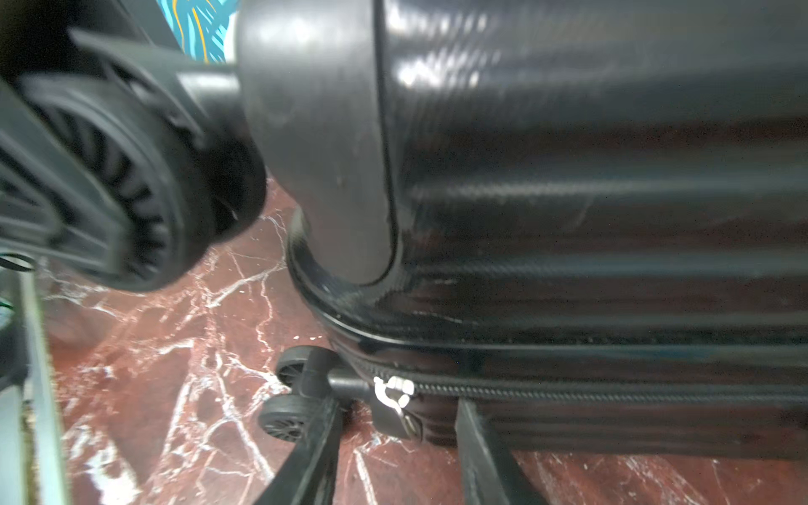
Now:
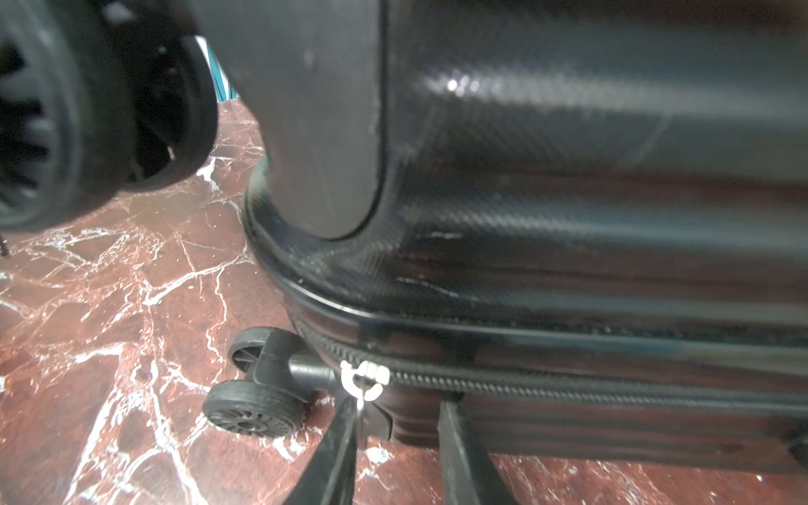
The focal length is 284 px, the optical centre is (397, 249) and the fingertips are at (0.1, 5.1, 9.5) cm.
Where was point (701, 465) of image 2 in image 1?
[723, 455]
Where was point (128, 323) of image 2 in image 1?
[196, 323]
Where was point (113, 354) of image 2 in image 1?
[187, 347]
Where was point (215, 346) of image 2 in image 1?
[264, 339]
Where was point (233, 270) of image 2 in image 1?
[275, 276]
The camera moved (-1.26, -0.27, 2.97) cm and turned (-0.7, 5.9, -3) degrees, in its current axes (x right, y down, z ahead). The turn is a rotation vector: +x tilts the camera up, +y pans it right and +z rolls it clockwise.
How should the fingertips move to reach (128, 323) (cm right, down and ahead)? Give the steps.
Same point in image 1: (196, 323)
Lens distortion: small
Without the rotation = (196, 323) rotated by (0.7, -5.9, 3) degrees = (145, 313)
Shift in x = 145 - 128 = 17 px
Pixels from centre = 145 - 397 = -252 px
Depth = (focal length * move right - pixels from centre * move ahead) / shift = (284 * (-1.26) - (-252) * 2.97) / 17 = (-357.84 - (-748.44)) / 17 = 390.6 / 17 = 23.0 cm
Right of the camera: about -21.8 cm
Down from the camera: about 5.6 cm
Offset = (right, down, depth) - fingertips = (-21.8, 5.6, 23.0) - (0.1, 5.1, 9.5) = (-21.9, 0.5, 13.5) cm
If I closed now, would that point be between the fingertips? no
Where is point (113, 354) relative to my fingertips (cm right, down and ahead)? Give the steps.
Same point in image 1: (187, 347)
Lens distortion: small, but non-square pixels can throw off triangulation
Estimated depth: about 20.8 cm
Right of the camera: about -20.9 cm
Down from the camera: about 7.2 cm
Offset = (right, down, depth) - fingertips = (-20.9, 7.2, 20.8) - (0.1, 5.1, 9.5) = (-21.0, 2.1, 11.3) cm
If I closed now, would that point be between the fingertips? no
